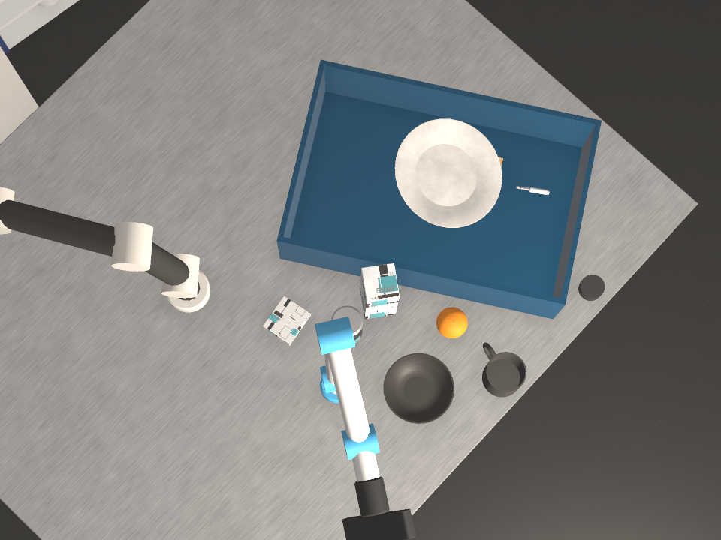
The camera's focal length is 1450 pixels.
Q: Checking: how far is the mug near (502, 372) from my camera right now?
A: 3.07 m
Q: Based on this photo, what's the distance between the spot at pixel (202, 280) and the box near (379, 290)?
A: 0.41 m
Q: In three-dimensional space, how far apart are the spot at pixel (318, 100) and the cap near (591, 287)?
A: 0.70 m
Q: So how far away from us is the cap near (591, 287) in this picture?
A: 3.09 m
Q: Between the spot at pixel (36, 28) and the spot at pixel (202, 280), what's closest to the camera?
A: The spot at pixel (202, 280)
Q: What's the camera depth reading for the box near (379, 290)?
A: 2.89 m
